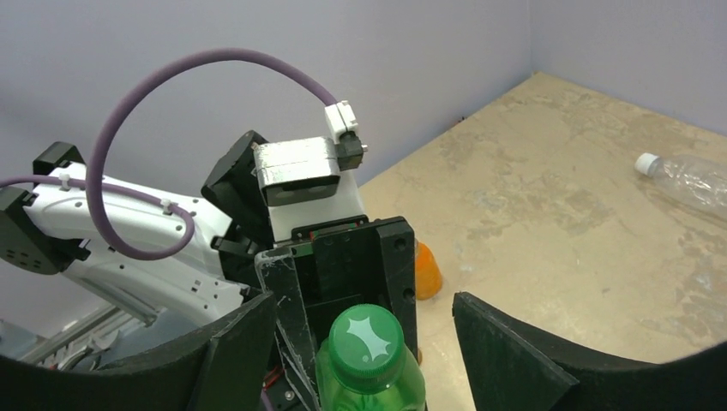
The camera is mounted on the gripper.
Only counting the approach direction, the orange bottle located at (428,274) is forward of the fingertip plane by 26.0cm.
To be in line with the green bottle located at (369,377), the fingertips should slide 0.2cm right.
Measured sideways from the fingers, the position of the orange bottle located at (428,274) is 9.2cm right.
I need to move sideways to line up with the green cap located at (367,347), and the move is 0.1cm right.
